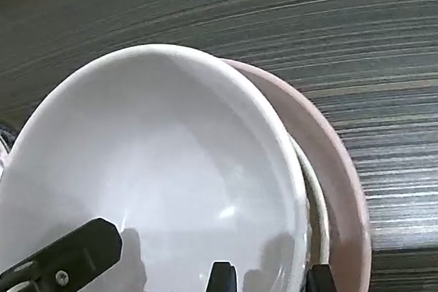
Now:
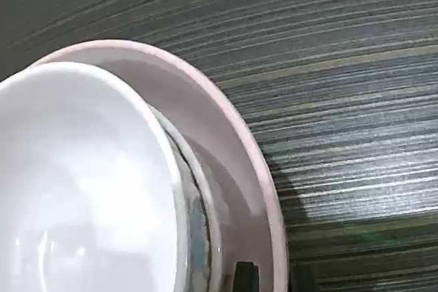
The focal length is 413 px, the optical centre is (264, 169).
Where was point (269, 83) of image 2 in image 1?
[345, 97]
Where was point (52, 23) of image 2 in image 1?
[133, 23]
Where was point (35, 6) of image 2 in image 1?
[115, 6]
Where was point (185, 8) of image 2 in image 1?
[266, 24]
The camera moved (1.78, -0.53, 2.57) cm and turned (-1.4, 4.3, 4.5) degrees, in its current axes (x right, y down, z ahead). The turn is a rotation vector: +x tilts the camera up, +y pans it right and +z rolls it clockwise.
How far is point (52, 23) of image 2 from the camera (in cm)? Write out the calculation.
Match in image 1: (133, 23)
Lens distortion: too large to triangulate
Depth by eye ≈ 22.4 cm
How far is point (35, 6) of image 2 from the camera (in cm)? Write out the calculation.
Match in image 1: (115, 6)
Lens distortion: too large to triangulate
Depth by eye ≈ 23.4 cm
